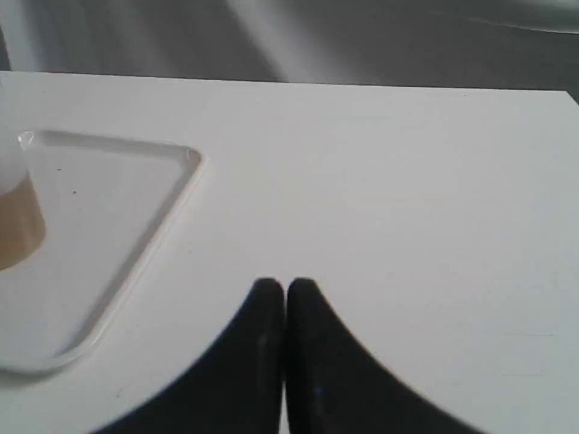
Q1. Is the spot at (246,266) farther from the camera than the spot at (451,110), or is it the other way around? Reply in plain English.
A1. The spot at (451,110), by depth.

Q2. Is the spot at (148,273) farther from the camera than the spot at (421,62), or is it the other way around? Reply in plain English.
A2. The spot at (421,62), by depth.

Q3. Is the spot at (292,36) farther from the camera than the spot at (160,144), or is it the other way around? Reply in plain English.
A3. The spot at (292,36), by depth.

